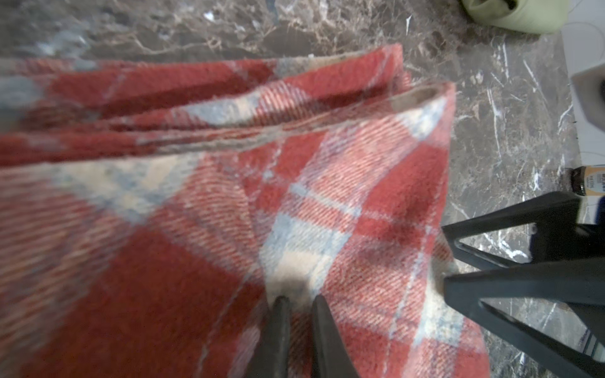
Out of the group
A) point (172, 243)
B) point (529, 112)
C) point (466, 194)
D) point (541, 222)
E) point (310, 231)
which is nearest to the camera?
point (172, 243)

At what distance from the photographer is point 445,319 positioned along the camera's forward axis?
4.54 inches

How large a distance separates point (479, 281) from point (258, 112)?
130 millimetres

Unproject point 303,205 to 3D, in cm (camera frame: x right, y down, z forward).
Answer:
(0.1, 0.6, 8.7)

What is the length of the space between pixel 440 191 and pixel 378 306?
65mm

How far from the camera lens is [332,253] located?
0.10 metres

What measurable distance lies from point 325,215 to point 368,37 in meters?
0.13

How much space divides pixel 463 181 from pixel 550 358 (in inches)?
5.17

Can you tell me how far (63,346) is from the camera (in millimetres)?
57

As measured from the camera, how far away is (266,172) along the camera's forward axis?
0.08 m

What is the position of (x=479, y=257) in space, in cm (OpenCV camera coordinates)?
(13.0, 4.6, 15.3)

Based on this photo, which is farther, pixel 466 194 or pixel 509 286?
pixel 466 194

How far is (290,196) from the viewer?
8.5cm

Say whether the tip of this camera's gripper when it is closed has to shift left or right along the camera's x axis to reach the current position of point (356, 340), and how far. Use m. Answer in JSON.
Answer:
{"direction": "right", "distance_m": 0.026}

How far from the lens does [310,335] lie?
0.279ft

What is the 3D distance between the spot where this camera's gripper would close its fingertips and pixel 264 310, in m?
0.02

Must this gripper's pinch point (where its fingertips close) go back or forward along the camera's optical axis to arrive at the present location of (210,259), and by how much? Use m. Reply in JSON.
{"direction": "back", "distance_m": 0.021}

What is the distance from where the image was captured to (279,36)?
0.12 meters

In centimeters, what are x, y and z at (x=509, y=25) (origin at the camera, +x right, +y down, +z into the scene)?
(20.6, -15.1, 20.8)

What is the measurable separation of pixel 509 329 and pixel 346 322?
79 millimetres

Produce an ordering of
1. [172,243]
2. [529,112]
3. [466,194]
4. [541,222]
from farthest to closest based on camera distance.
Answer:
1. [529,112]
2. [466,194]
3. [541,222]
4. [172,243]

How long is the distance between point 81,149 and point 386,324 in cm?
13.2

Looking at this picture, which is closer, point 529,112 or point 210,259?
point 210,259

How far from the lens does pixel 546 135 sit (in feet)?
0.96

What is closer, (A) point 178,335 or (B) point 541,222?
(A) point 178,335

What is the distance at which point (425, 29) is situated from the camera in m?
0.18

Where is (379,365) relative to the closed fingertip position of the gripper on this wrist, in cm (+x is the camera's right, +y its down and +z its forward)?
(3.7, 2.6, 0.4)
